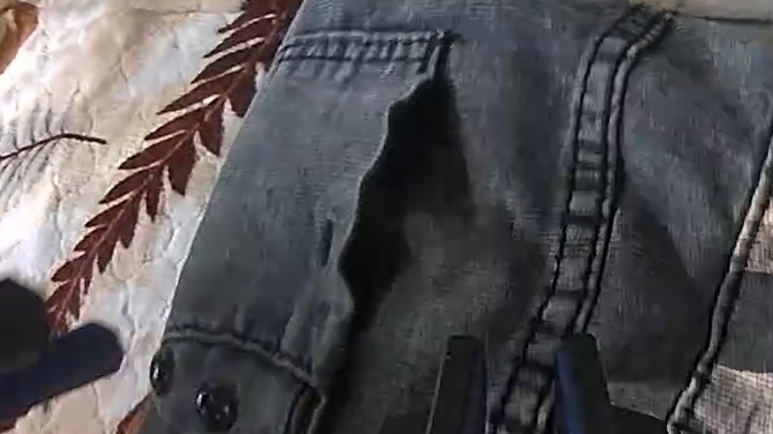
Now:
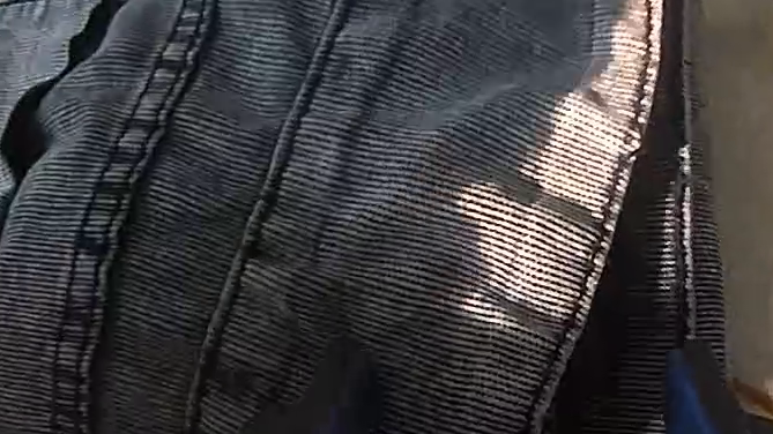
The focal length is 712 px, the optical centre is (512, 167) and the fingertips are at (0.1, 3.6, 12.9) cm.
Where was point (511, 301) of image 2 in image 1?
out of view
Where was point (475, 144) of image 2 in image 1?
out of view
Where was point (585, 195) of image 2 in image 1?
out of view
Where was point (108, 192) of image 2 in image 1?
[534, 368]
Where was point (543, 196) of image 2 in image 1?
out of view
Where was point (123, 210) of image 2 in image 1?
[551, 394]
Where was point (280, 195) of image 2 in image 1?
[713, 380]
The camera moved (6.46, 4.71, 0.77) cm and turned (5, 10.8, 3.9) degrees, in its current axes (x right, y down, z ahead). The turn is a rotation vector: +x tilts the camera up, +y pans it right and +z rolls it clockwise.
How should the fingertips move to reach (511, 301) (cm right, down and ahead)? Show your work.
Same point in image 1: out of view, so can't triangulate
Depth ≈ 12.1 cm
Right of the camera = (x - centre x) · depth / focal length = (511 - 512) · 12.1 / 712 = 0.0 cm
Down from the camera = (y - centre y) · depth / focal length = (301 - 167) · 12.1 / 712 = 2.3 cm
Offset = (right, down, depth) - fingertips = (0.0, 2.3, 12.1) - (0.1, 3.6, 12.9) = (-0.1, -1.3, -0.8) cm
Would the fingertips close on that exact spot? maybe
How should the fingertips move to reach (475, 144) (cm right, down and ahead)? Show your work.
Same point in image 1: out of view, so can't triangulate
Depth ≈ 13.5 cm
Right of the camera = (x - centre x) · depth / focal length = (475 - 512) · 13.5 / 712 = -0.7 cm
Down from the camera = (y - centre y) · depth / focal length = (144 - 167) · 13.5 / 712 = -0.4 cm
Offset = (right, down, depth) - fingertips = (-0.7, -0.4, 13.5) - (0.1, 3.6, 12.9) = (-0.8, -4.0, 0.6) cm
Would the fingertips close on that exact spot? no
